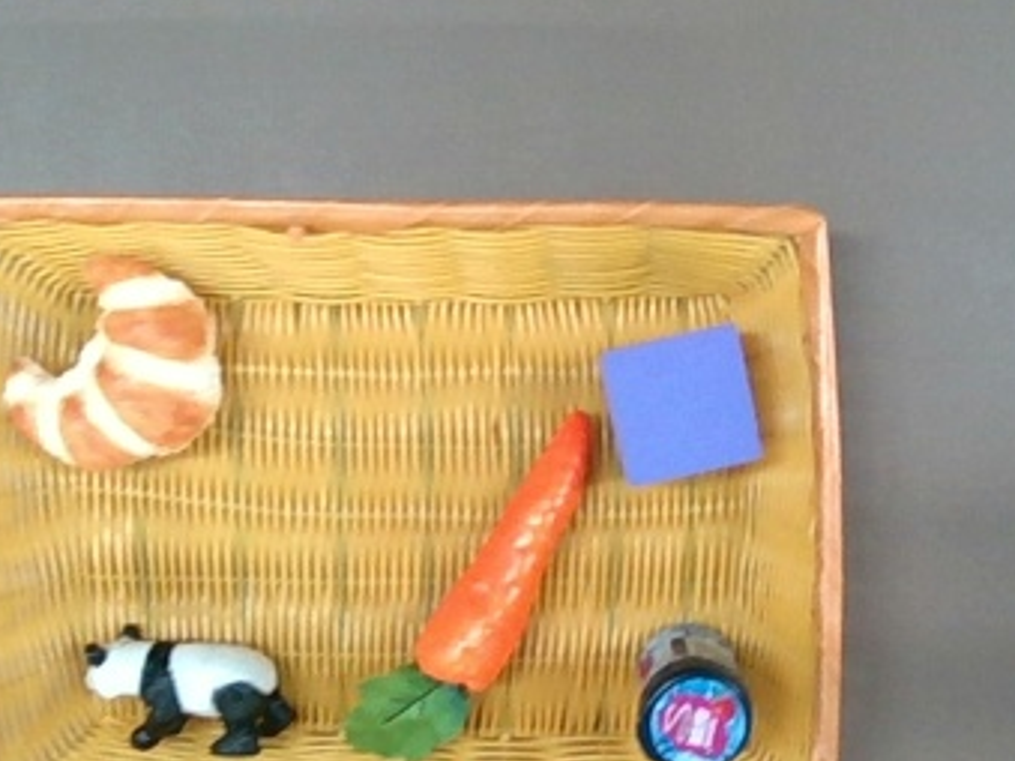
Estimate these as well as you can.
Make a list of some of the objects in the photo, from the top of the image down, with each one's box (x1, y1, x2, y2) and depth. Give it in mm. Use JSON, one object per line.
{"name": "toy croissant", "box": [3, 255, 222, 470], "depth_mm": 510}
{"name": "blue block", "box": [599, 324, 763, 485], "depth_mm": 504}
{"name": "orange toy carrot", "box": [344, 410, 593, 761], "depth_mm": 538}
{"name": "toy panda figurine", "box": [84, 626, 296, 755], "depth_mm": 542}

